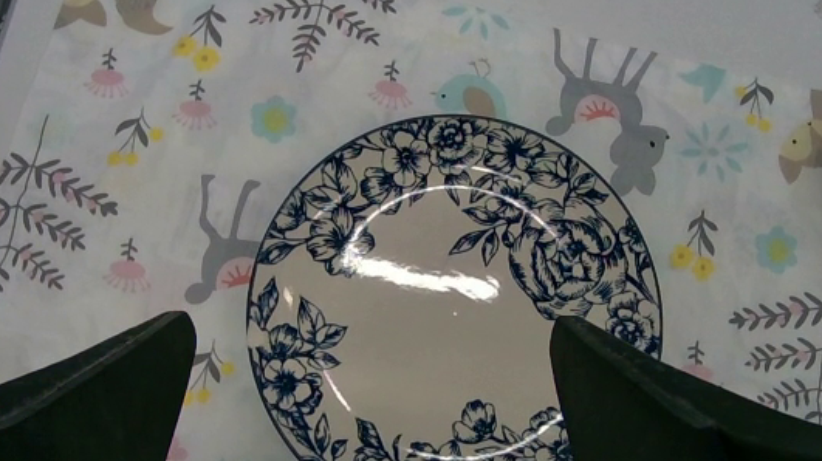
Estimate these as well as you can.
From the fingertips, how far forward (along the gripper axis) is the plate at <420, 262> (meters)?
About 0.125 m along the axis.
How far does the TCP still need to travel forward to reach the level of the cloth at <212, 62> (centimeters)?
22.3 cm in the pointing direction.
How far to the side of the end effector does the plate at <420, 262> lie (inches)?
Roughly 0.7 in right.
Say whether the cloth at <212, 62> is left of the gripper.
Yes.
